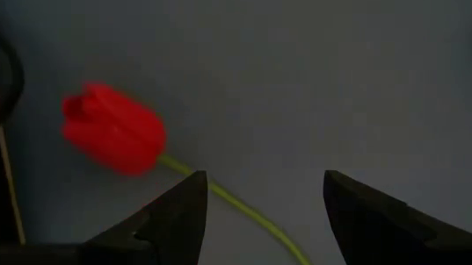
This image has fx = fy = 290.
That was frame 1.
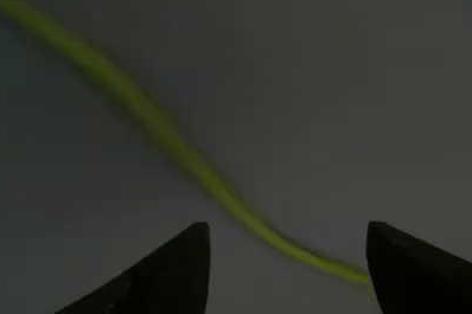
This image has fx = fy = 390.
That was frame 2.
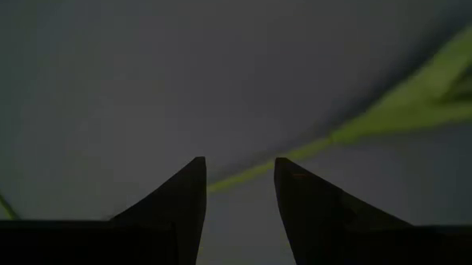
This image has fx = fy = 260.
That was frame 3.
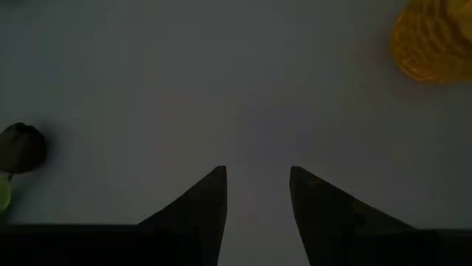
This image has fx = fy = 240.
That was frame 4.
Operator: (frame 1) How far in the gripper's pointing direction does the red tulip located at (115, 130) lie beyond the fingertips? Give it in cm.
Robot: 1.5
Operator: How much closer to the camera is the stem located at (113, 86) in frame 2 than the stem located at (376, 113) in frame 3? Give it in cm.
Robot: 2.7
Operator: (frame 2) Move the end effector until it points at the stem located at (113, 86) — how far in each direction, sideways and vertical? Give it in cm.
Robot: left by 5.4, up by 4.0
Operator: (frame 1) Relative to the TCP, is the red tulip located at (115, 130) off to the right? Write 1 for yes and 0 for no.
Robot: 0
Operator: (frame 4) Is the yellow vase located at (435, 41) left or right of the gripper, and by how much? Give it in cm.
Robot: right by 9.0
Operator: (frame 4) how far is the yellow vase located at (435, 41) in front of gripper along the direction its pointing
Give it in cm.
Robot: 3.4
